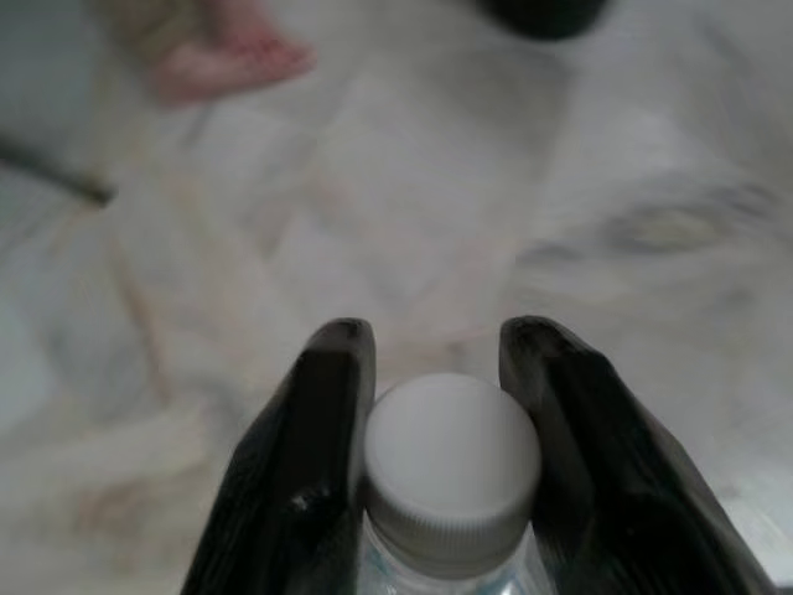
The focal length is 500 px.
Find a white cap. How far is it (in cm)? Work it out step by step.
Pixel: (452, 445)
Edge pixels: (368, 475), (538, 475)
Size in the image = 538 − 368 = 170 px
Real size ≈ 2.4 cm
Depth = focal length × real size ÷ size in the image = 500 × 2.4 ÷ 170 = 7.1 cm
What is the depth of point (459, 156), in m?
0.809
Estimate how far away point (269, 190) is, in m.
0.807
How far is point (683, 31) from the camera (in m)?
0.860
